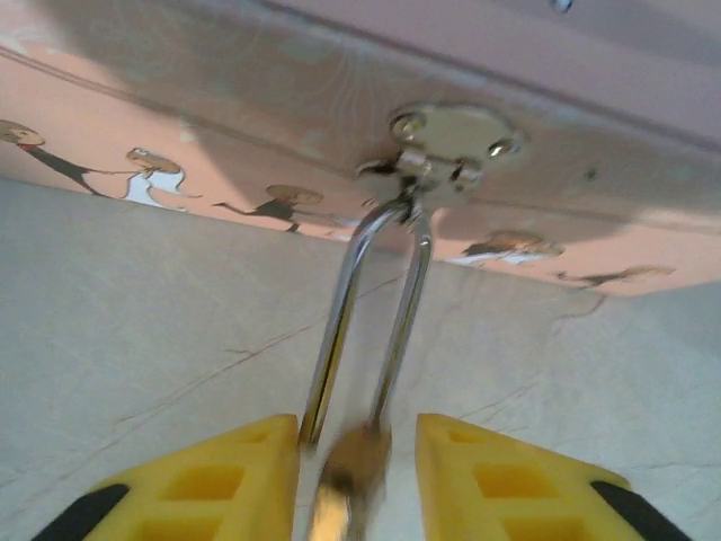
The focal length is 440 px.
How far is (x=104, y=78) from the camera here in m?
0.070

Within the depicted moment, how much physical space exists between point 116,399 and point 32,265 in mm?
42

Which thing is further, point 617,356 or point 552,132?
point 617,356

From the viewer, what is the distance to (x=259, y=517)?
0.057 metres

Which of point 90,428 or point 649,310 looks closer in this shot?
point 90,428

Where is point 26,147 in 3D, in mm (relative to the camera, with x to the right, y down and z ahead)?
(-74, -28, 98)

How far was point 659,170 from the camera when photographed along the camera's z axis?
0.248 feet

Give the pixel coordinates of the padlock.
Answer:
[352, 479]

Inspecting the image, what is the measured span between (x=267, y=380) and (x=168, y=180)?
6.0 cm

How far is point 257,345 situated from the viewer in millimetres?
127

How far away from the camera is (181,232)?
5.05 inches

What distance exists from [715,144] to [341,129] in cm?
6.0

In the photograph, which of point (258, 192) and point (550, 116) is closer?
point (550, 116)

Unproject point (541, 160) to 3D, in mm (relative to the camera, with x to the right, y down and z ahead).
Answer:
(32, -19, 76)

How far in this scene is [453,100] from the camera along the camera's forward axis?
2.54 inches

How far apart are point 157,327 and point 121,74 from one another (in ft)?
0.237

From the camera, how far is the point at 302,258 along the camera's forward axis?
0.447ft

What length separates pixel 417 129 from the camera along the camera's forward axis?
2.81 inches
